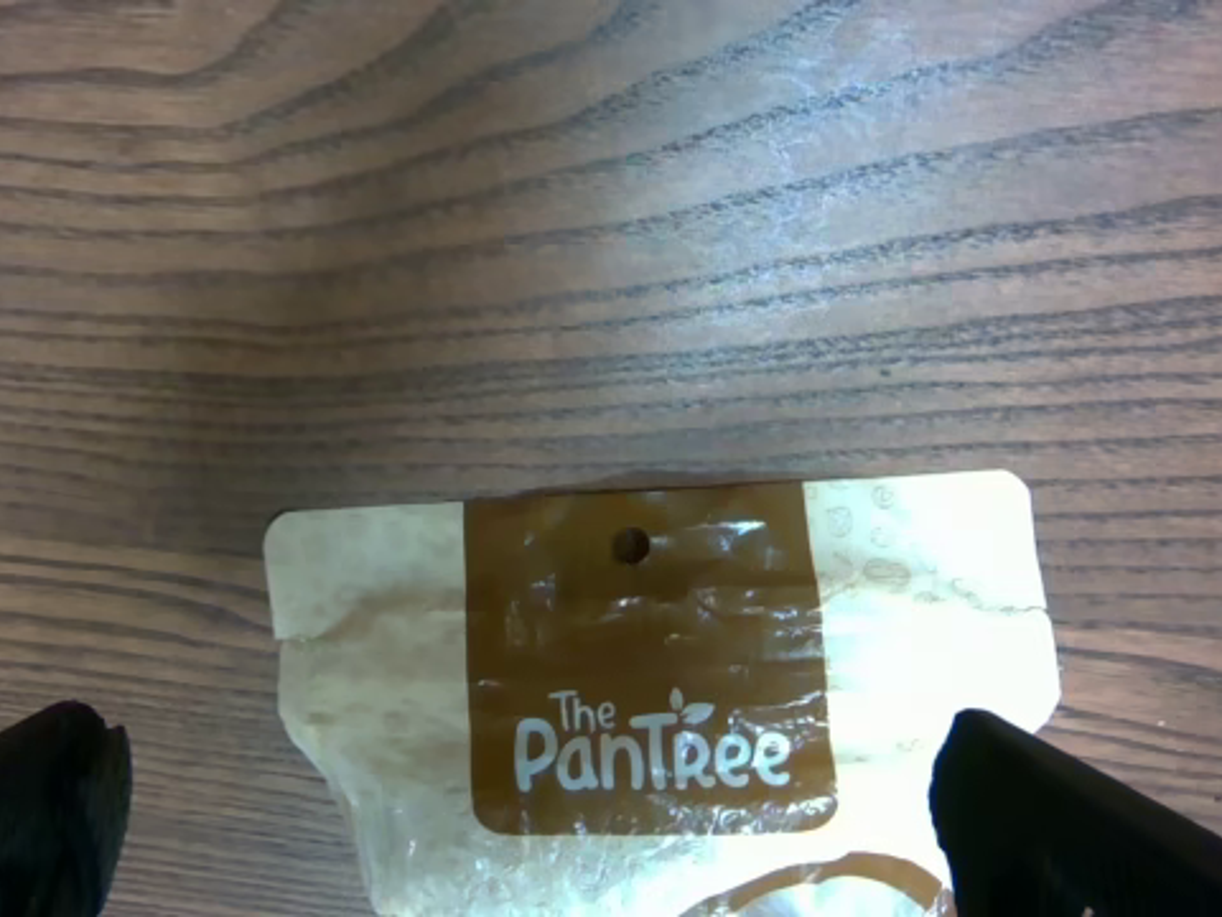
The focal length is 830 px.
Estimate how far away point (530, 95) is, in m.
0.151
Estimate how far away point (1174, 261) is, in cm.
15.0
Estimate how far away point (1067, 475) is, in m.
0.162
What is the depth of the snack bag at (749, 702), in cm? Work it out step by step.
Actual span: about 15.8 cm
Edge pixels: (287, 726), (1057, 687)
Span in pixels = sqrt((1057 - 287)^2 + (726 - 687)^2) = 771 px
Distance = focal length * actual span / span in pixels = 830 * 15.8 / 771 = 17.0 cm
